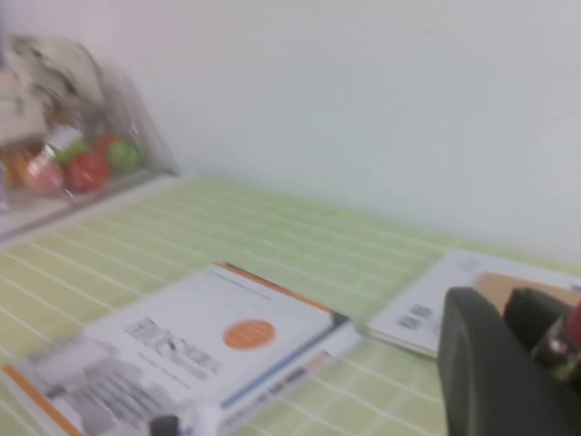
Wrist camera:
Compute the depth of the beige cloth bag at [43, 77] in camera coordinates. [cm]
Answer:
approximately 110.4 centimeters
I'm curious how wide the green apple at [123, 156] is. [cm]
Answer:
approximately 7.5 centimeters
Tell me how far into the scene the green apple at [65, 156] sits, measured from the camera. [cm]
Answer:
approximately 111.2 centimeters
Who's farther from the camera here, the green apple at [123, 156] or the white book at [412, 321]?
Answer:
the green apple
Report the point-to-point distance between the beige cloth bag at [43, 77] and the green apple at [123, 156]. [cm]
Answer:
approximately 21.9 centimeters
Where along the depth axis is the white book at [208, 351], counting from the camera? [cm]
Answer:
approximately 52.2 centimeters
